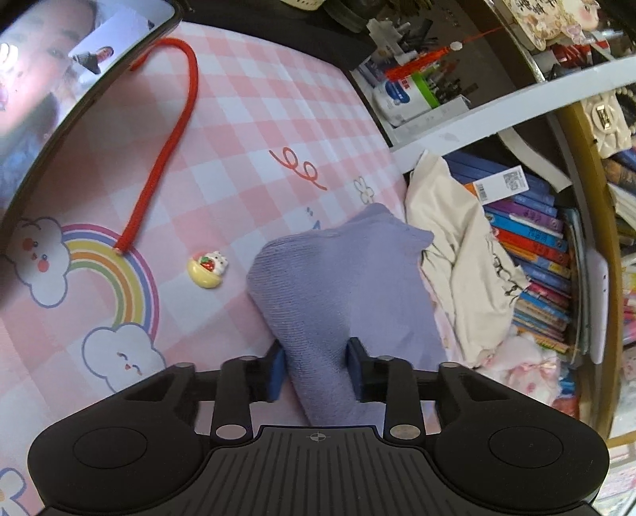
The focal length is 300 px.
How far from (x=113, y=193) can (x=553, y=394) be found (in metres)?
0.635

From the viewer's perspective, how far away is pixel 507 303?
45.3 centimetres

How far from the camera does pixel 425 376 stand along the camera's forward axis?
0.096 metres

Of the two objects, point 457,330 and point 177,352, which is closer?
point 177,352

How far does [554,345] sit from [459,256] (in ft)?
1.187

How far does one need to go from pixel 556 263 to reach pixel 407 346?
0.426 meters

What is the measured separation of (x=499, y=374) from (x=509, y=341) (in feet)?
0.205

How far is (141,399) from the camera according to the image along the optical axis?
0.234 ft

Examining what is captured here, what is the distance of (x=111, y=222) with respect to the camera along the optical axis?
0.111m

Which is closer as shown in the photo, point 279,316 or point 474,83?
point 279,316

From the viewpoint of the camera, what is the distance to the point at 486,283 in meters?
0.430

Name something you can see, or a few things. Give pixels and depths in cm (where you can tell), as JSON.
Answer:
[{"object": "phone", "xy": [60, 79]}, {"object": "small charm", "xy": [207, 270], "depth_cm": 14.1}, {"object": "pink checked mat", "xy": [258, 119], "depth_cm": 21.2}, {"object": "red cord", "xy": [167, 151]}]

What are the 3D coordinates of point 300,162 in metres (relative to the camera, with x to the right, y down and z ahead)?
(-0.016, -0.094, 0.239)

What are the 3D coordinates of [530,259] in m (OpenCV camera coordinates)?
(0.392, -0.026, 0.450)

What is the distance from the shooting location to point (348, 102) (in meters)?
0.371

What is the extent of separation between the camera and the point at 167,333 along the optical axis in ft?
0.397

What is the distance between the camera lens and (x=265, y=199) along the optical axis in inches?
7.68

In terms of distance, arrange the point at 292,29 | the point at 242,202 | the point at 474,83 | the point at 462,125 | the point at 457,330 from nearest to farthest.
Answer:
the point at 242,202
the point at 292,29
the point at 462,125
the point at 457,330
the point at 474,83
